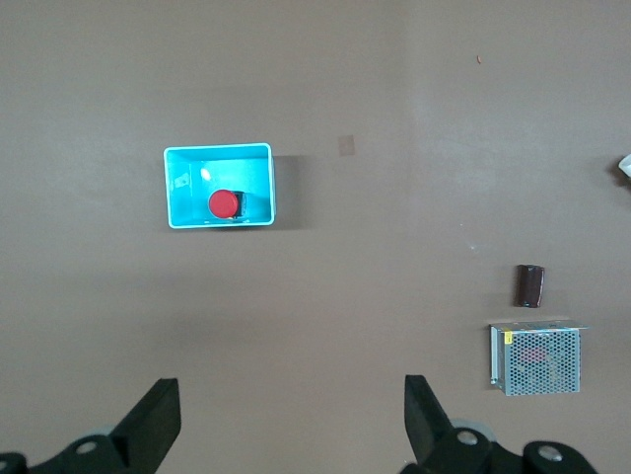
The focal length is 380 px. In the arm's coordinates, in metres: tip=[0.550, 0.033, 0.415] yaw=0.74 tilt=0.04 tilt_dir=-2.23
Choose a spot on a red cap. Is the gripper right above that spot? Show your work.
Red cap: pixel (224, 201)
Going straight down, the gripper lands at: (322, 255)
Gap right in the image ≈ -0.126 m
Gap up in the image ≈ 0.084 m
Image right, in the arm's axes = (cos(yaw), sin(yaw)) = (cos(0.74), sin(0.74)) = (0.738, 0.674)
Image up, in the arm's axes = (-sin(yaw), cos(yaw)) = (-0.674, 0.738)
Move = gap right × image right + gap up × image up = -0.126 × (0.738, 0.674) + 0.084 × (-0.674, 0.738) = (-0.150, -0.023) m
Goal = tip + move = (0.550, 0.033) + (-0.150, -0.023) = (0.400, 0.010) m
Length of the move = √((-0.150)² + (-0.023)²) = 0.152 m
Lined up (within 0.02 m)? 0.152 ≥ 0.02, so no
